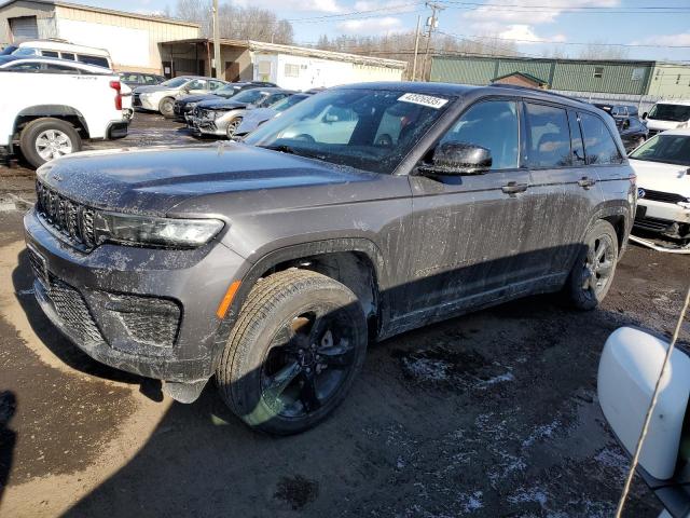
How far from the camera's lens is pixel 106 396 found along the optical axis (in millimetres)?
2822

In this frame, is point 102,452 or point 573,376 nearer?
point 102,452

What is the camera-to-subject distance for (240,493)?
7.41 feet

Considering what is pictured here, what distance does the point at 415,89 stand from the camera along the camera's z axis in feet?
11.2

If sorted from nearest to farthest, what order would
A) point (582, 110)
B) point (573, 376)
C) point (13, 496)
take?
1. point (13, 496)
2. point (573, 376)
3. point (582, 110)

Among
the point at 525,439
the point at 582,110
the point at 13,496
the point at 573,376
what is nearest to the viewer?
the point at 13,496

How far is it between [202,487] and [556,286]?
318 centimetres

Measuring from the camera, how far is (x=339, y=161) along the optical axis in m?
2.98

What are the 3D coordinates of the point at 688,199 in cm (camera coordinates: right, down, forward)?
(470, -82, 691)

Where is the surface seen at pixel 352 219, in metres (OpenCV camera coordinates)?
(0.04, -0.20, 2.54)

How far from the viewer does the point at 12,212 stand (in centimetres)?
622

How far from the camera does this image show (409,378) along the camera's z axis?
10.8ft

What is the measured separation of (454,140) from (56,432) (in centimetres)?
269

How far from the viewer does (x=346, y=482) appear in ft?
7.79

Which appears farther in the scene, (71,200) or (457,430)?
(457,430)

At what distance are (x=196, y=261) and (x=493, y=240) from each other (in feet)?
6.66

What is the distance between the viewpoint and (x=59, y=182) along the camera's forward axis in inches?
98.7

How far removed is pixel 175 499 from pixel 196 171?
152 centimetres

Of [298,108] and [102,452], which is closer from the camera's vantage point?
[102,452]

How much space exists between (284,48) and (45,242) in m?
33.6

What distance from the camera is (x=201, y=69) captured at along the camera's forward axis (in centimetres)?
4056

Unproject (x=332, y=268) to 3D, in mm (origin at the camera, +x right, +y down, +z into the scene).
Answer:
(-71, 52, 2871)

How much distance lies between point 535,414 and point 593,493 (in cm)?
62
